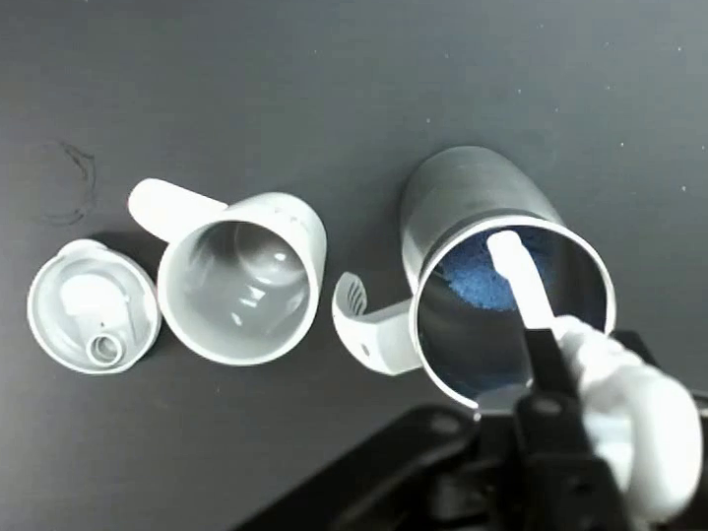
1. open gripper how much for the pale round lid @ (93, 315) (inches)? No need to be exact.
Best guess: 4 inches.
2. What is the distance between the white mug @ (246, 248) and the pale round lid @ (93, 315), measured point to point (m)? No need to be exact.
0.12 metres or so.
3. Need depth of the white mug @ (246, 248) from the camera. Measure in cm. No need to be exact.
50 centimetres, roughly.
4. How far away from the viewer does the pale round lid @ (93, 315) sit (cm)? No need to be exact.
The camera is 50 centimetres from the pale round lid @ (93, 315).
